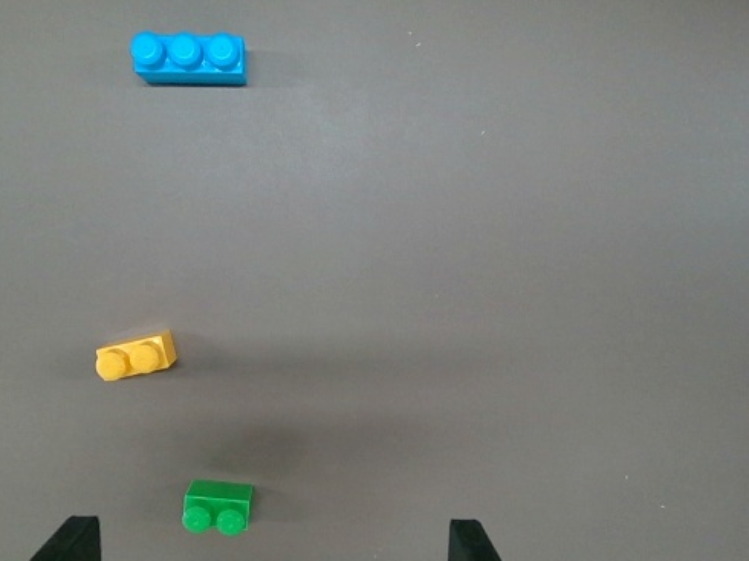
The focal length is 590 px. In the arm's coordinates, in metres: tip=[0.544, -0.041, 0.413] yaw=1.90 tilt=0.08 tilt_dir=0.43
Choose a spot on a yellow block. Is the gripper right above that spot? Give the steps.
Yellow block: at (136, 356)
Spot straight below the gripper: (301, 301)
Error right in the image ≈ -0.149 m
Error up in the image ≈ -0.040 m
Image right, in the arm's axes = (cos(yaw), sin(yaw)) = (cos(1.90), sin(1.90)) = (-0.323, 0.946)
Image up, in the arm's axes = (-sin(yaw), cos(yaw)) = (-0.946, -0.323)
Move = error right × image right + error up × image up = -0.149 × (-0.323, 0.946) + (-0.040) × (-0.946, -0.323) = (0.086, -0.128) m
Goal = tip + move = (0.544, -0.041) + (0.086, -0.128) = (0.630, -0.169) m
Distance to move = √(0.086² + (-0.128)²) = 0.154 m
Lined up (within 0.02 m)? 0.154 ≥ 0.02, so no
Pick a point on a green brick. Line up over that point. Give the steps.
Green brick: at (219, 508)
Spot straight below the gripper: (301, 301)
Error right in the image ≈ -0.082 m
Error up in the image ≈ -0.191 m
Image right, in the arm's axes = (cos(yaw), sin(yaw)) = (cos(1.90), sin(1.90)) = (-0.323, 0.946)
Image up, in the arm's axes = (-sin(yaw), cos(yaw)) = (-0.946, -0.323)
Move = error right × image right + error up × image up = -0.082 × (-0.323, 0.946) + (-0.191) × (-0.946, -0.323) = (0.207, -0.016) m
Goal = tip + move = (0.544, -0.041) + (0.207, -0.016) = (0.751, -0.057) m
Distance to move = √(0.207² + (-0.016)²) = 0.208 m
Lined up to begin with (within 0.02 m)? 0.208 ≥ 0.02, so no
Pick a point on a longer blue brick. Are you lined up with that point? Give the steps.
Longer blue brick: at (188, 58)
Spot straight below the gripper: (301, 301)
Error right in the image ≈ -0.091 m
Error up in the image ≈ 0.217 m
Image right, in the arm's axes = (cos(yaw), sin(yaw)) = (cos(1.90), sin(1.90)) = (-0.323, 0.946)
Image up, in the arm's axes = (-sin(yaw), cos(yaw)) = (-0.946, -0.323)
Move = error right × image right + error up × image up = -0.091 × (-0.323, 0.946) + 0.217 × (-0.946, -0.323) = (-0.176, -0.156) m
Goal = tip + move = (0.544, -0.041) + (-0.176, -0.156) = (0.368, -0.197) m
Distance to move = √((-0.176)² + (-0.156)²) = 0.235 m
Lined up (within 0.02 m)? 0.235 ≥ 0.02, so no
